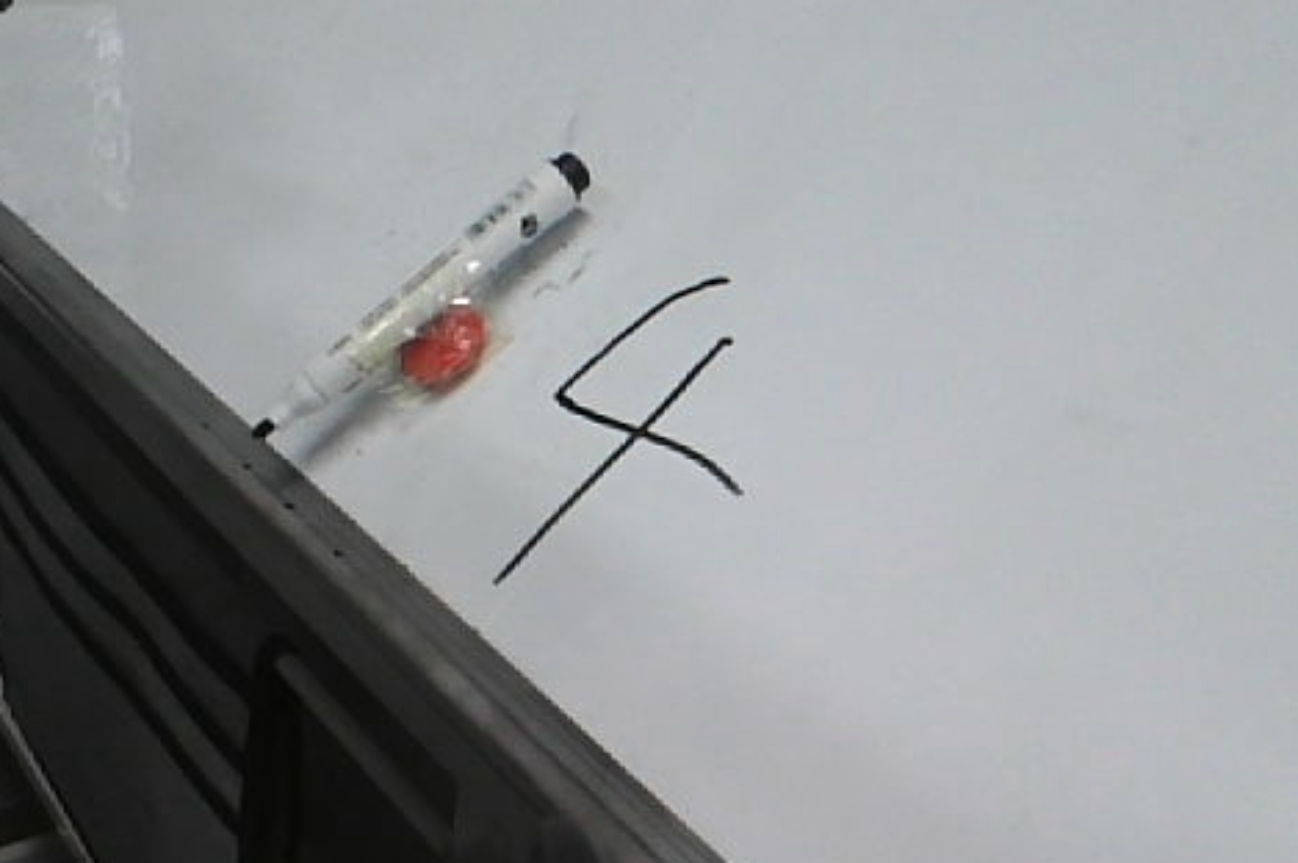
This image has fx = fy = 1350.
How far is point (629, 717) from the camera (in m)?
0.330
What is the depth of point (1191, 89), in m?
0.336
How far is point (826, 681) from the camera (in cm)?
30.9
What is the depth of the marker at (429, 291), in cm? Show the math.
Actual span ≈ 13.0 cm
Endpoints: (255, 435), (582, 167)
Span in the image = √((582 − 255)² + (435 − 167)²) = 423 px
Depth = focal length × actual span ÷ span in the image = 1350 × 13.0 ÷ 423 = 41.5 cm
